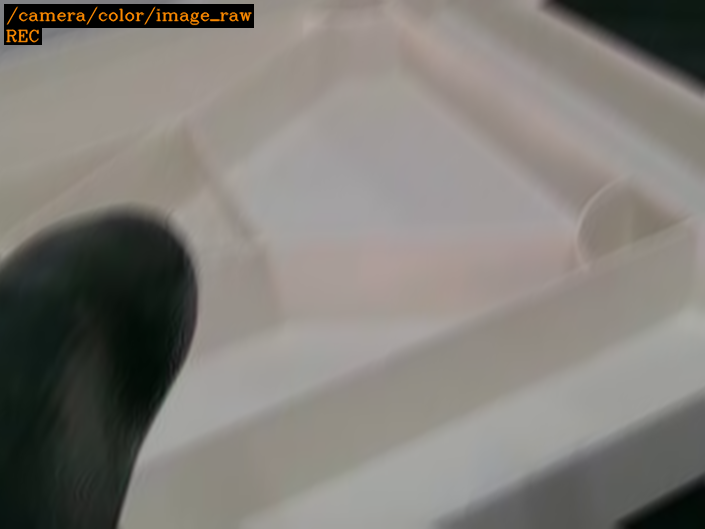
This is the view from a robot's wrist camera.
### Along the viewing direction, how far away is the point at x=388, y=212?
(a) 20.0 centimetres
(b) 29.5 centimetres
b

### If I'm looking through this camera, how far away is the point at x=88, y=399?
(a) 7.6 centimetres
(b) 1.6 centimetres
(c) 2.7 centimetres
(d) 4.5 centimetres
a

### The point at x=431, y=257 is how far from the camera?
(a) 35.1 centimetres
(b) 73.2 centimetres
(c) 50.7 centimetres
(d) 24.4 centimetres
d

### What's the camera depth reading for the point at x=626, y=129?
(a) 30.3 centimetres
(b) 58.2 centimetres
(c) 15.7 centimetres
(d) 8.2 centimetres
a

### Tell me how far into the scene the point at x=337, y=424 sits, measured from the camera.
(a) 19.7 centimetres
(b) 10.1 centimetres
a

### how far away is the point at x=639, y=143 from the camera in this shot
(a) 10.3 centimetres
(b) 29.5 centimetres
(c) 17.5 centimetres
b

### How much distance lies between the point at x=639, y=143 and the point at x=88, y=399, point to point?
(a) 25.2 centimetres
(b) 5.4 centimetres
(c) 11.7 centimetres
a

